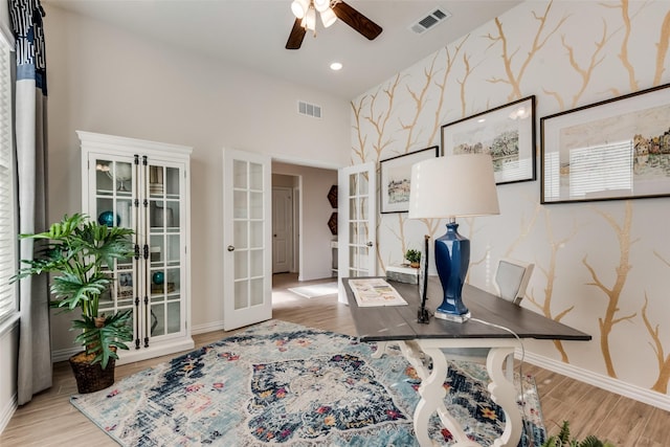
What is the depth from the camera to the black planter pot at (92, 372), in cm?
201.2
